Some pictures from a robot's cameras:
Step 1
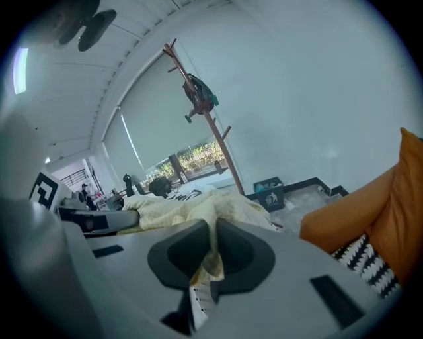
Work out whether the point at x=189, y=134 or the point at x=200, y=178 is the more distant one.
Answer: the point at x=200, y=178
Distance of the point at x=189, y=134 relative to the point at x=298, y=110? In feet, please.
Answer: 3.9 feet
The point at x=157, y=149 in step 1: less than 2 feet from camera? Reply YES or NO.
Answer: NO
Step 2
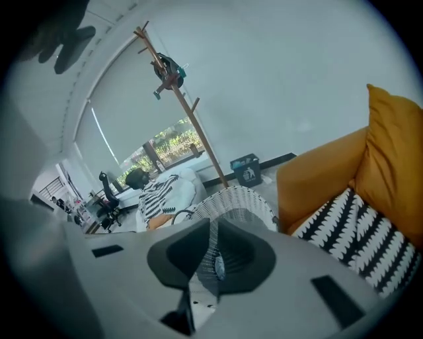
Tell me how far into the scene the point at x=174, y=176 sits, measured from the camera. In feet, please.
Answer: 3.1 feet
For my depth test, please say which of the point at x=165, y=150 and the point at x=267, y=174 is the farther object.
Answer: the point at x=165, y=150
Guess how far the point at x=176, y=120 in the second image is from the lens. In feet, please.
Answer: 3.8 feet
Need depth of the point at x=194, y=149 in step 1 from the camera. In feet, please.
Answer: 4.8 feet
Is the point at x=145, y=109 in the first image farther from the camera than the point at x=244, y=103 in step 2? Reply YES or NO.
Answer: YES
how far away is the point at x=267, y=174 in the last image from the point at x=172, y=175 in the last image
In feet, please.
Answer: 3.2 feet
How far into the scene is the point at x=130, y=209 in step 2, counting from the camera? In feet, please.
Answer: 5.8 feet
